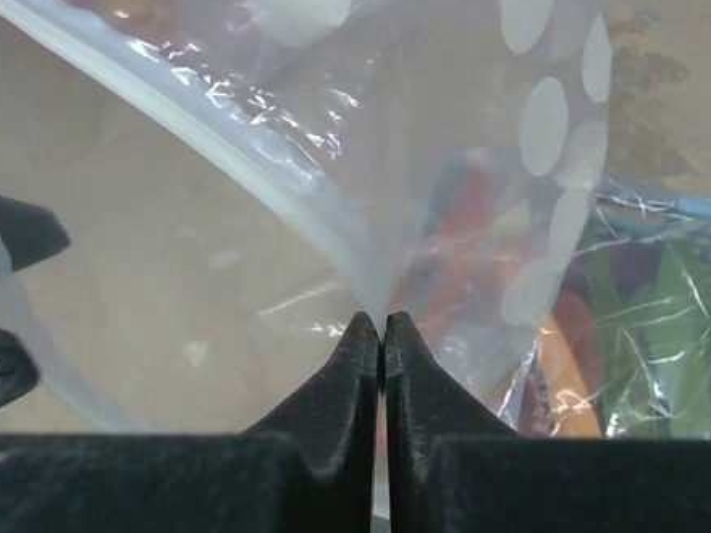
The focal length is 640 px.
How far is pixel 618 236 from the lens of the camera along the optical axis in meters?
0.37

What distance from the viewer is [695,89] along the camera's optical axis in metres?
0.47

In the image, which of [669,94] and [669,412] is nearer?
[669,412]

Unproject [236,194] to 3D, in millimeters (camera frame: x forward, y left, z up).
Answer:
(484, 89, 54)

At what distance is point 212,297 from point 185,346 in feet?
0.13

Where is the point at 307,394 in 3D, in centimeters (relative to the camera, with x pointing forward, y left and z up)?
(9.6, 0.7, -1.9)

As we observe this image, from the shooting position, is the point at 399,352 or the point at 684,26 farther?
the point at 684,26

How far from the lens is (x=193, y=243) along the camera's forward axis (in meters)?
0.47

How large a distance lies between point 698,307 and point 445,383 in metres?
0.32

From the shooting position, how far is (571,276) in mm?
366

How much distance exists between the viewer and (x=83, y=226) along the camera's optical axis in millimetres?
487

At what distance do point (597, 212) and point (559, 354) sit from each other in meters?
0.09

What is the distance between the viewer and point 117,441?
0.04 meters

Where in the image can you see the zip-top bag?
(264,105)

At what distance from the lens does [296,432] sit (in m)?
0.08

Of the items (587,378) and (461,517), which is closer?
(461,517)

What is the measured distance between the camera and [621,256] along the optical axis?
0.37 m

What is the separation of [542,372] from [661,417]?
0.214 feet
